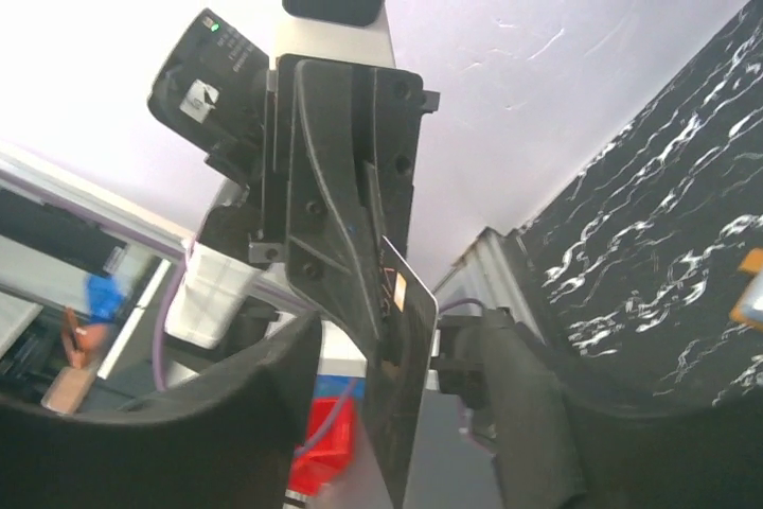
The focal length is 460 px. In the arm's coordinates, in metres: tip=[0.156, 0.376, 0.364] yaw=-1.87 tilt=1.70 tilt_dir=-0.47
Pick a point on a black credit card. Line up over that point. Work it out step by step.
Black credit card: at (398, 366)
Spot straight below the gripper: (411, 323)
Gap right in the picture ≈ -0.015 m
Gap up in the picture ≈ -0.005 m
Picture right, in the arm's axes = (cos(yaw), sin(yaw)) = (cos(-1.87), sin(-1.87)) = (-0.295, -0.956)
Picture up, in the arm's axes = (-sin(yaw), cos(yaw)) = (0.956, -0.295)
Move = gap right × picture right + gap up × picture up = -0.015 × (-0.295, -0.956) + (-0.005) × (0.956, -0.295) = (0.000, 0.016) m
Target = tip + move = (0.156, 0.376) + (0.000, 0.016) = (0.156, 0.392) m
Length of the move = √(0.000² + 0.016²) = 0.016 m
Lined up already (within 0.02 m)? 0.016 < 0.02, so yes
